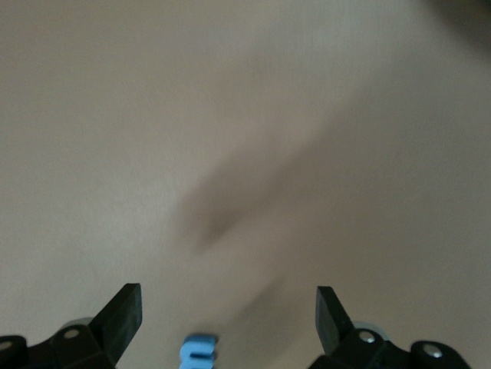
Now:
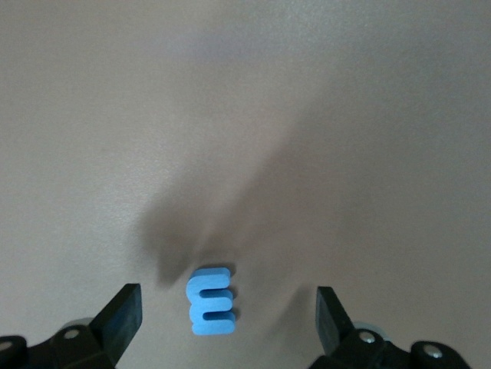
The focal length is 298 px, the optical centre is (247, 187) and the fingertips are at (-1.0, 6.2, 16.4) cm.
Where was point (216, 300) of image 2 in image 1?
[200, 362]
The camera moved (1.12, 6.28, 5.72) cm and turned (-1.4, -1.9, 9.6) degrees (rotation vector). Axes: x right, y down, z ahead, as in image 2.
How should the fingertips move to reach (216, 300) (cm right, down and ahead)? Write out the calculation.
Same point in image 1: (200, 362)
Lens distortion: small
Without the rotation = (200, 362) rotated by (1.4, 1.9, -9.6) degrees = (239, 356)
Disparity in y = 356 - 300 = 56 px
Pixels from centre = 356 - 187 = 169 px
Depth = (focal length × move down - pixels from centre × move ahead) / disparity = (298 × 6.28 - 169 × 5.72) / 56 = (1871.44 - 966.68) / 56 = 904.76 / 56 = 16.2 cm
Right of the camera = (x - centre x) × depth / focal length = (216 - 247) × 16.2 / 298 = -1.7 cm
Down from the camera = (y - centre y) × depth / focal length = (300 - 187) × 16.2 / 298 = 6.1 cm
Offset = (right, down, depth) - fingertips = (-1.7, 6.1, 16.2) - (-1.0, 6.2, 16.4) = (-0.7, -0.1, -0.2) cm
If I closed now, would that point be between the fingertips? yes
